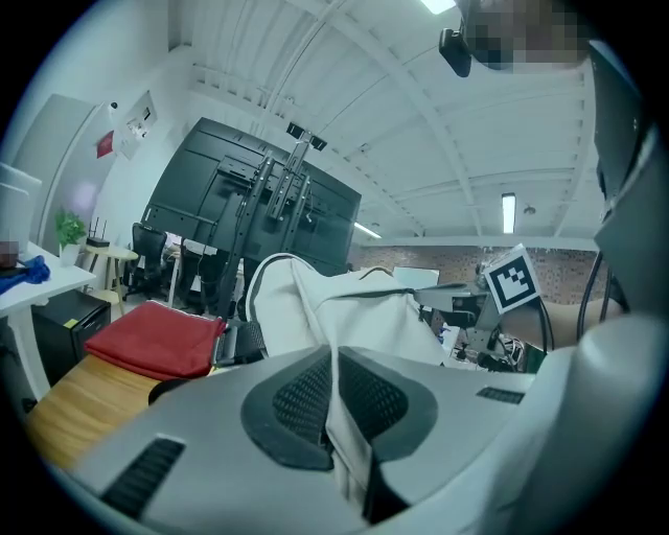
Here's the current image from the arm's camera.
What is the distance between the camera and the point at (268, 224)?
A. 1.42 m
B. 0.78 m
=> B. 0.78 m
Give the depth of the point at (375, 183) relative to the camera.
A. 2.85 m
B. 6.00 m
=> A. 2.85 m
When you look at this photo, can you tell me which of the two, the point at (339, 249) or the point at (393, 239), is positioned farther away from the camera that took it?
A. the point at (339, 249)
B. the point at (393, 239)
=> B. the point at (393, 239)
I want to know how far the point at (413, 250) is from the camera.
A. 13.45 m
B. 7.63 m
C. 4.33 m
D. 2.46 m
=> C. 4.33 m
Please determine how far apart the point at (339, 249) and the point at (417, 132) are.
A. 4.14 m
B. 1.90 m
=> B. 1.90 m
